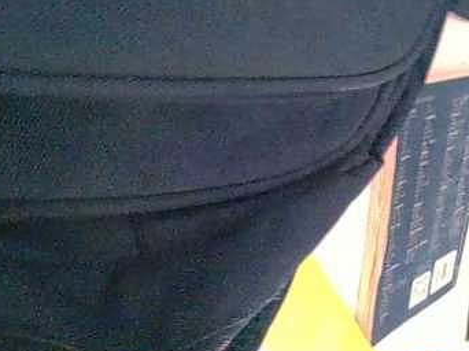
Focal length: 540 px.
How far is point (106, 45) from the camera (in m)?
0.113
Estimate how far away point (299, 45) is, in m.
0.152
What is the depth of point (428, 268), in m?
0.410
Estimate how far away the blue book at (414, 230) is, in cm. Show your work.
Physical size ~ 18.3 cm
Edges: (397, 327), (443, 81)
Size in the image = sqrt((443 - 397)**2 + (327 - 81)**2) = 250 px
Distance = focal length * physical size / size in the image = 540 * 18.3 / 250 = 39.5 cm
